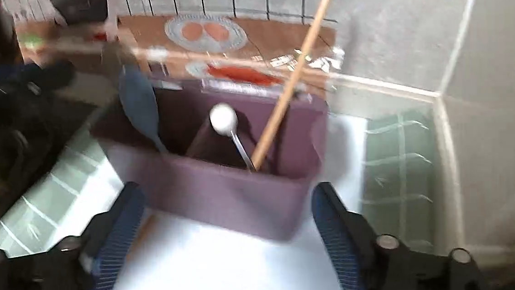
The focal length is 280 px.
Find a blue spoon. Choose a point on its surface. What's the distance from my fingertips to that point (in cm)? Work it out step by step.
Where the fingertips would meet: at (230, 189), depth ≈ 12.9 cm
Blue spoon: at (136, 90), depth ≈ 25.4 cm
Forward = object depth - fingertip depth = 25.4 - 12.9 = 12.5 cm
Right of the fingertips ≈ -8.7 cm
Down from the fingertips ≈ -5.6 cm
Distance = √(forward² + right² + down²) = √(12.5² + (-8.7)² + (-5.6)²) = 16.2 cm
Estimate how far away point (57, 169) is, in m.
0.310
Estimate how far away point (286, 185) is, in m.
0.177
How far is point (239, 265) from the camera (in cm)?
23.0
